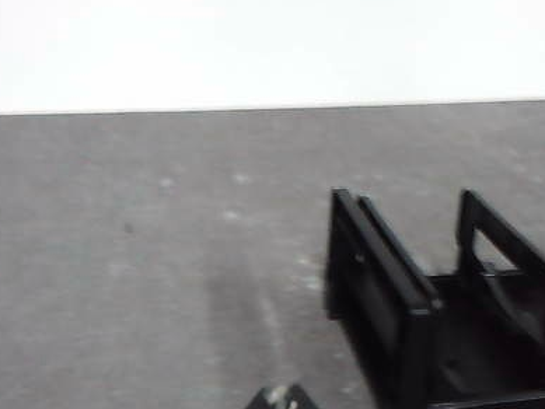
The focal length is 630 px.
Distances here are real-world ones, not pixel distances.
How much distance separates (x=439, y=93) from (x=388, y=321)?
54.0cm

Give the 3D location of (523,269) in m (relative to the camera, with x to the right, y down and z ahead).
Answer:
(0.117, 0.030, 0.293)

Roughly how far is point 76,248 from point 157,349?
0.433 ft

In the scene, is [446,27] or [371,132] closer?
[371,132]

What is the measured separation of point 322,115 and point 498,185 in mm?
233

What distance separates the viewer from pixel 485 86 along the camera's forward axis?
76.6cm

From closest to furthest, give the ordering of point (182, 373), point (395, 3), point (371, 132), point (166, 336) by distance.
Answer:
1. point (182, 373)
2. point (166, 336)
3. point (371, 132)
4. point (395, 3)

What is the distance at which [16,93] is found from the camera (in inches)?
27.37

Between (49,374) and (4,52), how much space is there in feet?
1.509

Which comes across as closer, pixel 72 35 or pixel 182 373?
pixel 182 373

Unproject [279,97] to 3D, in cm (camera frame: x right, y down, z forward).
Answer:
(0.8, -12.2, 73.7)

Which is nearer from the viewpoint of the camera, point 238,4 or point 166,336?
point 166,336

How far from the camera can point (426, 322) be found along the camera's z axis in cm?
24.5

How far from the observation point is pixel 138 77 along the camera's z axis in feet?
2.315

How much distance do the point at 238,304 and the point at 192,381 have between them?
7.2cm

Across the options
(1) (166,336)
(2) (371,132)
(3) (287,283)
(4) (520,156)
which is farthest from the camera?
(2) (371,132)

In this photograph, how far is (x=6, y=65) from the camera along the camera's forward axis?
0.682 meters

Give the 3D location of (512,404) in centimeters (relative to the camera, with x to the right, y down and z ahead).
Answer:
(10.7, 8.9, 27.8)

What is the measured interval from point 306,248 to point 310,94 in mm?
335

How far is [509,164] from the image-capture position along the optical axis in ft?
1.947

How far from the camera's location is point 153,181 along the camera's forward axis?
0.546 m

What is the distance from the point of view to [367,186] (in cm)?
54.5

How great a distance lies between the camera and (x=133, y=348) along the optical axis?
0.341 metres
